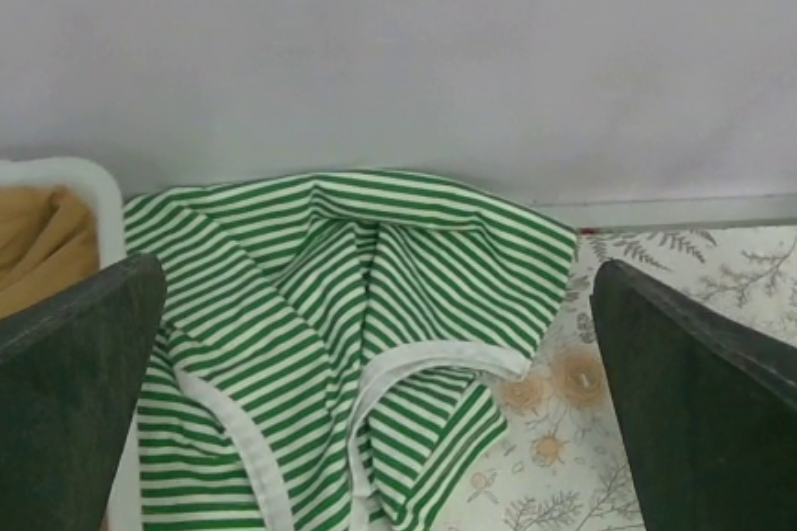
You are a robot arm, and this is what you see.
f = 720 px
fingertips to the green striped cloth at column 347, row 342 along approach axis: 5.1 in.
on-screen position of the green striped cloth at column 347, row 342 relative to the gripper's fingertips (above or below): Below.
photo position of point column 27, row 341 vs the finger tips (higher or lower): Lower.
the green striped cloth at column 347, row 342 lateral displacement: Left: 0.8 in.
